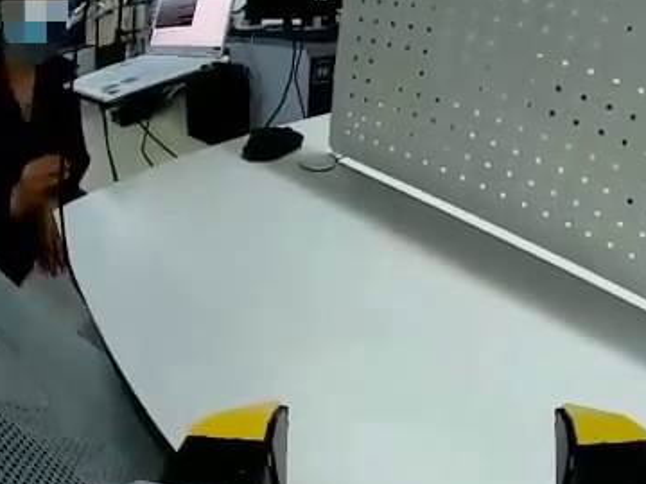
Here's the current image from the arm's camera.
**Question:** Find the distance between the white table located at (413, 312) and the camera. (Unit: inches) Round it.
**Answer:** 12in.

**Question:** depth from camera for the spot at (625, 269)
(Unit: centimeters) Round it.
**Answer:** Maybe 29cm.

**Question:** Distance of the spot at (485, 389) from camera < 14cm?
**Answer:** Nope.

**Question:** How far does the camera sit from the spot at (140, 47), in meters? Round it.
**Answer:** 3.79m, roughly.

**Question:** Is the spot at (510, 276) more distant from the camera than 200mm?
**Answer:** Yep.

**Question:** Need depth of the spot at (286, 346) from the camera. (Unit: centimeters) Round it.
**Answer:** Estimated at 27cm.

